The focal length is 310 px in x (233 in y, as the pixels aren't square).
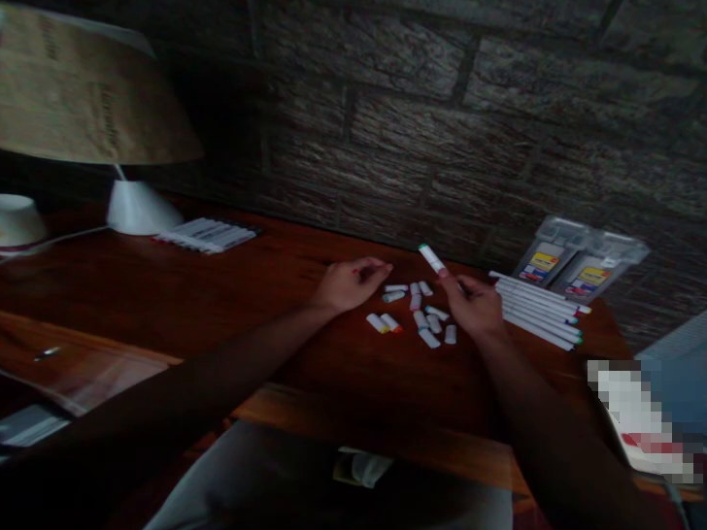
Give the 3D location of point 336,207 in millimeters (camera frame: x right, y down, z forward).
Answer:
(-27, -151, 635)

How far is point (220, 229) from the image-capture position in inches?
23.42

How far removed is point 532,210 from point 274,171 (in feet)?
1.580

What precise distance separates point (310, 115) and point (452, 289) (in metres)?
0.437

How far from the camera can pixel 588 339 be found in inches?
15.66

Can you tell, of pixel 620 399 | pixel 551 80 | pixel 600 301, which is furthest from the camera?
pixel 600 301

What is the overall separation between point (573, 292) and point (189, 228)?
666mm

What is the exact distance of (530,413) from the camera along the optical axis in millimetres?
276

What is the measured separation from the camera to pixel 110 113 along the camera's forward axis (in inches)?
16.40

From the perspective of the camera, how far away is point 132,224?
56.9 cm

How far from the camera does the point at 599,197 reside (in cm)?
42.4

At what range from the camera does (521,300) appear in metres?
0.464

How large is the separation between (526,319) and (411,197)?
1.131 ft

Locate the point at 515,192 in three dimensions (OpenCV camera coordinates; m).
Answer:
(0.269, -0.164, 0.475)

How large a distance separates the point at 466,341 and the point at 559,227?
27.9cm

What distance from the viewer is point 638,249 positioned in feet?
1.285

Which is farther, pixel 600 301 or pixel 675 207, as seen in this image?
pixel 600 301

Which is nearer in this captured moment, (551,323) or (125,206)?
(551,323)

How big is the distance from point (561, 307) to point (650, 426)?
22.6cm

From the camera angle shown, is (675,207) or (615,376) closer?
(615,376)

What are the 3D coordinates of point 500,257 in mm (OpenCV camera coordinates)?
(291, -20, 568)

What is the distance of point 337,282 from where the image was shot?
1.324ft

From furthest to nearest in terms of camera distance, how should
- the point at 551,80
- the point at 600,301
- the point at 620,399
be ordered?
the point at 600,301
the point at 551,80
the point at 620,399
